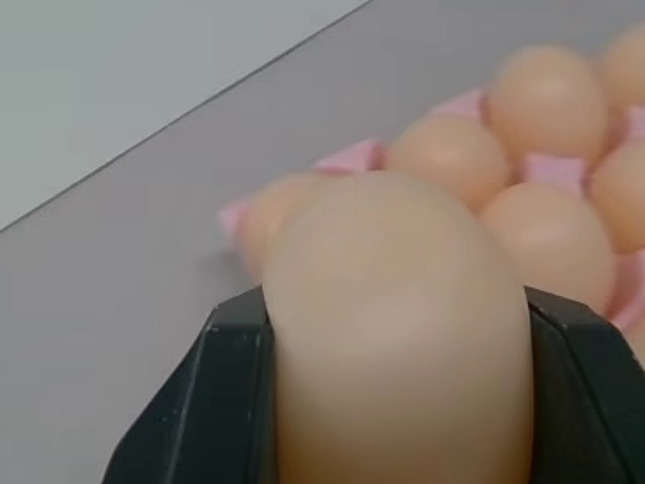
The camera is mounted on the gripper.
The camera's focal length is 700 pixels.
How far off is point (220, 78) from whoever took this picture in m? Return JSON. -> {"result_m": 0.28}
Which one is deeper in the image, point (241, 93) or point (466, 364)? Return JSON. -> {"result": "point (241, 93)"}
Of the two, point (504, 300) and point (36, 460), which is closest to the camera? Return JSON. -> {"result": "point (504, 300)"}
Depth estimate for point (351, 479), please. Give it in m. Return JSON. -> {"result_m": 0.08}
How far is point (287, 114) from where the picture was taken in m? Return JSON. -> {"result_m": 0.27}
Determine the distance from point (466, 364) to point (351, 479). Give it in m. Return JSON. -> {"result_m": 0.02}
